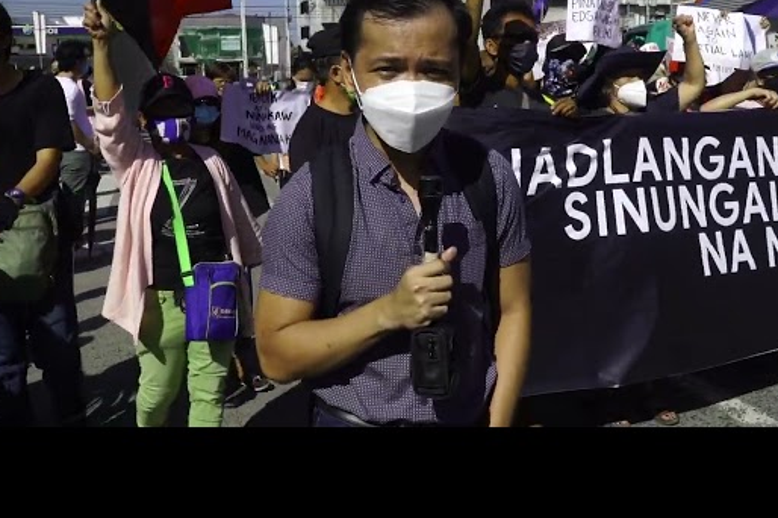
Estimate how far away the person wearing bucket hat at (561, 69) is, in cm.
412.1
